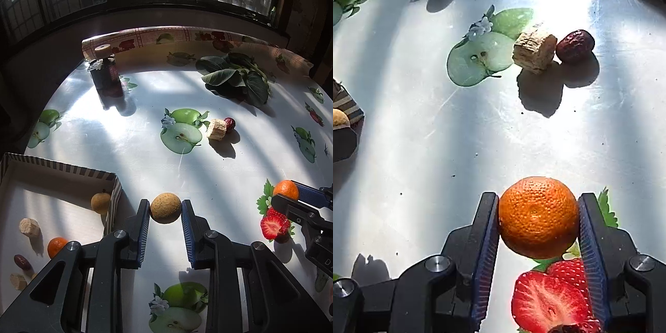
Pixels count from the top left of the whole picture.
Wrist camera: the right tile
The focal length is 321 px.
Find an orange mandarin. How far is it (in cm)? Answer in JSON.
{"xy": [538, 224], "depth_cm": 10.3}
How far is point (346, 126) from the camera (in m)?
0.152
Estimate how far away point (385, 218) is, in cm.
19.0
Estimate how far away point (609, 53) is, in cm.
22.0
